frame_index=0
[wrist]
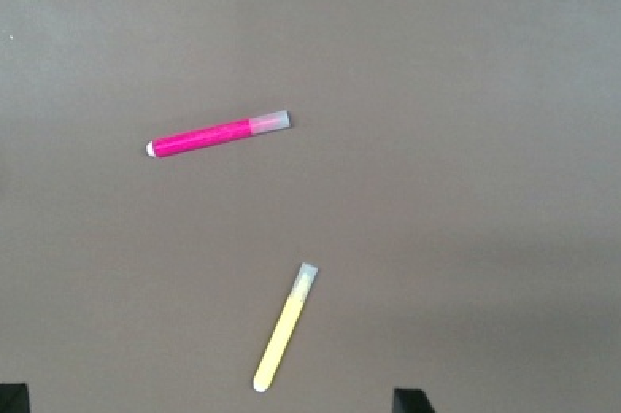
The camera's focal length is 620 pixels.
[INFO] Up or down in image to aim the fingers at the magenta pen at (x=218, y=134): up
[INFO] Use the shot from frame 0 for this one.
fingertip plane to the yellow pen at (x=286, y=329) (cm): 41
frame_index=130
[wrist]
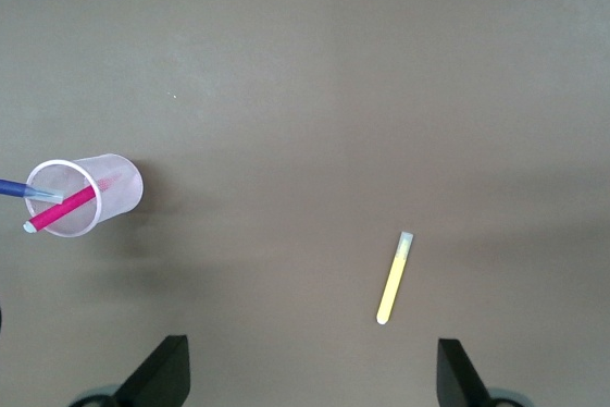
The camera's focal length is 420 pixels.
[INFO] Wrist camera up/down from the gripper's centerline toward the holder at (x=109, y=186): up
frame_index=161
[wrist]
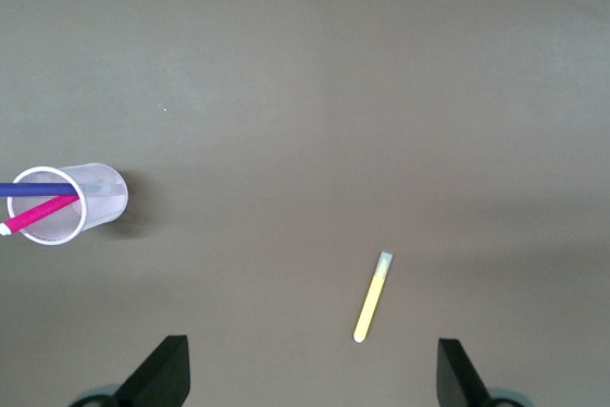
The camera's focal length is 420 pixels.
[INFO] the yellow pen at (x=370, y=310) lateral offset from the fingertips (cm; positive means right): 5
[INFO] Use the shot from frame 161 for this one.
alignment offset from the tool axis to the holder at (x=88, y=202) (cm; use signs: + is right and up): (-28, 1)
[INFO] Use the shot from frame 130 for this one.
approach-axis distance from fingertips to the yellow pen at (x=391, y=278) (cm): 40
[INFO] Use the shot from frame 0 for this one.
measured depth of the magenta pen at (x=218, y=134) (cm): 57
